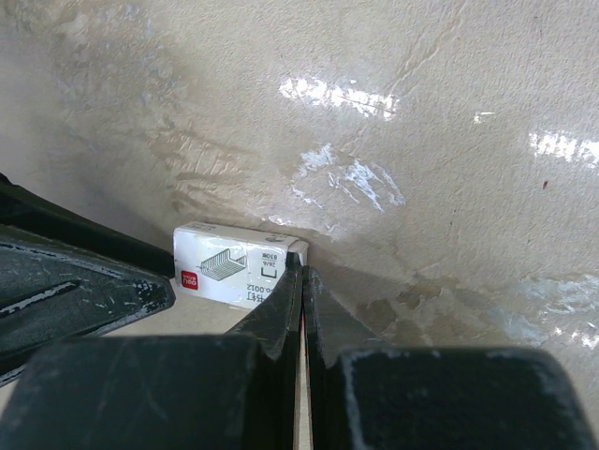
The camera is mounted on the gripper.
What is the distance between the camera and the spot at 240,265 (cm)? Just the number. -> 15.2
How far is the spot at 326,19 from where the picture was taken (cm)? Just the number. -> 13.9
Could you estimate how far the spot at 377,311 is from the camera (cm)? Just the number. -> 15.2
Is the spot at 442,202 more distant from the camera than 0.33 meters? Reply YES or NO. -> NO
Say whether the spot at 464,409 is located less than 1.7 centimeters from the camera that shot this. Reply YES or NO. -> NO
